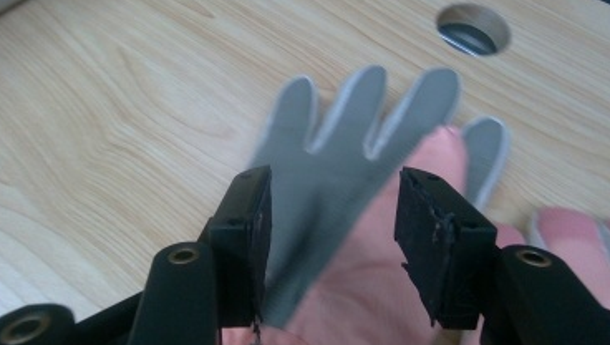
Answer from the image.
In this image, which is closer: point (421, 196) or point (426, 5)?
Answer: point (421, 196)
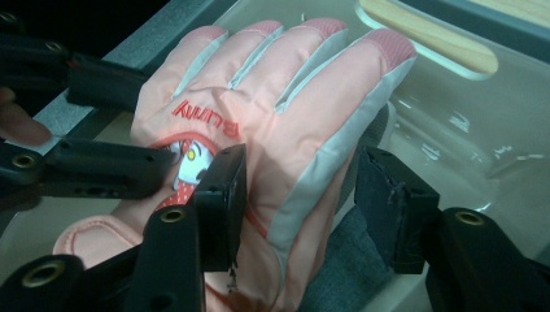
In this image, which is closer: point (257, 59) or the grey cloth near (337, 273)?
Answer: point (257, 59)
